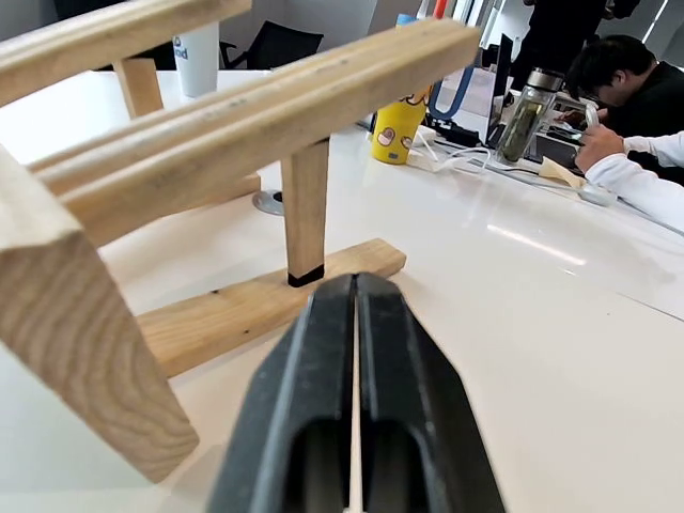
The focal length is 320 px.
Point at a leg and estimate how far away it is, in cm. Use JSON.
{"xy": [305, 170], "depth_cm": 16.0}
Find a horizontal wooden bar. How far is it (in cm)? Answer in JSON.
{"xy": [41, 58], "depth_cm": 16.0}
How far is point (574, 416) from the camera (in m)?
0.22
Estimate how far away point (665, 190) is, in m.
0.59
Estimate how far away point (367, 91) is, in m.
0.13
